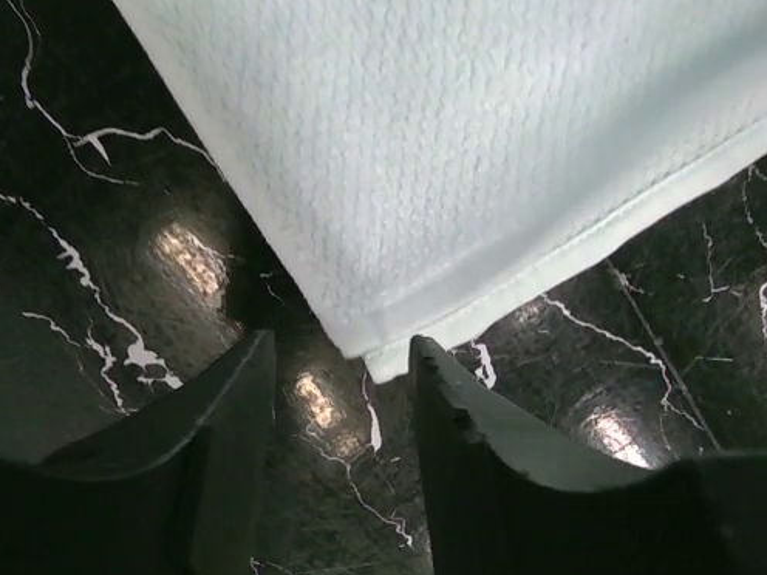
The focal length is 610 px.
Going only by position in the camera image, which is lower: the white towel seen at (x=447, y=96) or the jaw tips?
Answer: the jaw tips
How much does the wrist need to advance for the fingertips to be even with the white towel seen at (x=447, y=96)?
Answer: 77 millimeters
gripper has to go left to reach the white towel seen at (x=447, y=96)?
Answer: nope
